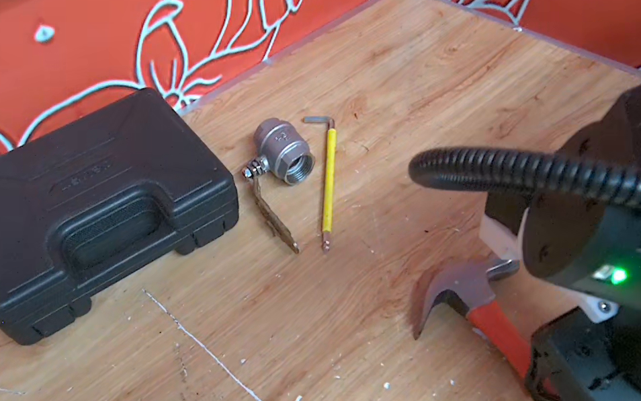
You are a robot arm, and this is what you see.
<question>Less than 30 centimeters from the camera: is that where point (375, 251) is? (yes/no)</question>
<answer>No</answer>
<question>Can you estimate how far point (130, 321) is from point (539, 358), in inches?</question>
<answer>About 12.0 inches</answer>
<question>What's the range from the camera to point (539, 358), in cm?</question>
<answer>About 29.5 centimeters</answer>
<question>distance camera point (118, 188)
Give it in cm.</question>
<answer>About 38.5 centimeters</answer>
